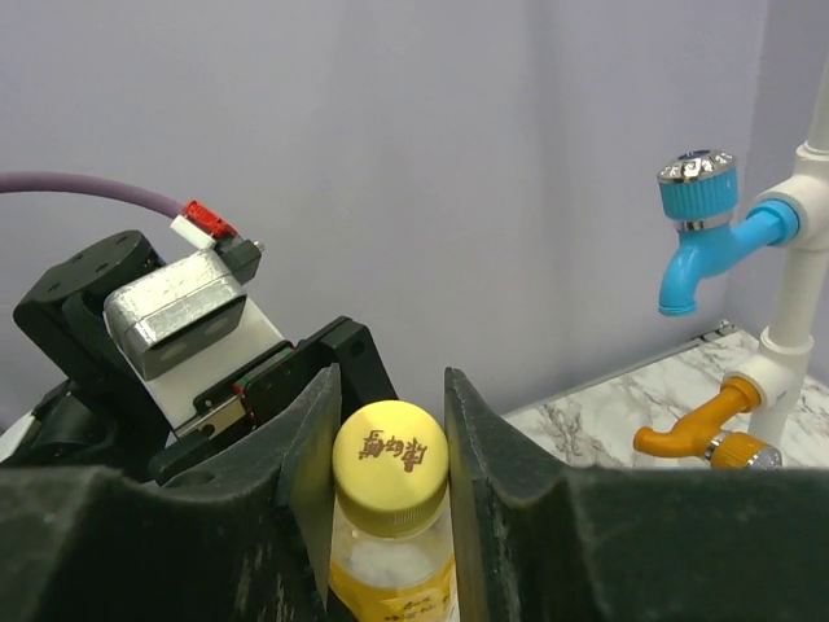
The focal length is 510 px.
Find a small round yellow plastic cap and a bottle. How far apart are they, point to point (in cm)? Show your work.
Small round yellow plastic cap: at (390, 446), depth ≈ 12.0 cm
Bottle: at (393, 551), depth ≈ 13.2 cm
Difference in the image plane ≈ 3.1 cm
Depth difference = 13.2 − 12.0 = 1.2 cm
Distance = √(difference in the image plane² + depth difference²) = √(3.1² + 1.2²) = 3.3 cm
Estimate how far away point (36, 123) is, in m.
0.460
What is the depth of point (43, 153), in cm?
47.3
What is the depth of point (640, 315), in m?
0.810
